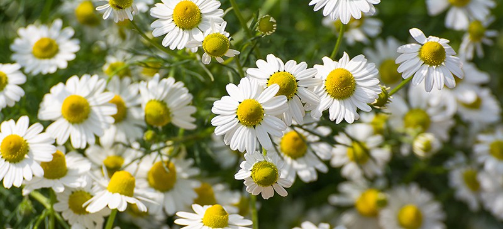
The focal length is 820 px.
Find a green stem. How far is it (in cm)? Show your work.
Position in the image: (338, 41)
Endpoints: (332, 58), (344, 24)
Span in pixels = √((344 - 332)² + (58 - 24)²) = 36 px
Real span ≈ 1.0 cm
Depth = focal length × real span / span in pixels = 820 × 1.0 / 36 = 22.8 cm
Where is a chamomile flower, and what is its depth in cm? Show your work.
Position in the image: (78, 110)
Endpoints: (46, 130), (111, 92)
Span in pixels = √((111 - 46)² + (130 - 92)²) = 75 px
Real span ≈ 2.4 cm
Depth = focal length × real span / span in pixels = 820 × 2.4 / 75 = 26.2 cm
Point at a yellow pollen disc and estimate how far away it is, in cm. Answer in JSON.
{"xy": [284, 83], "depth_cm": 22.2}
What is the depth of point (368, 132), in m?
0.311
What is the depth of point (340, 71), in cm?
22.8
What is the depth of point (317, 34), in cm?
33.0
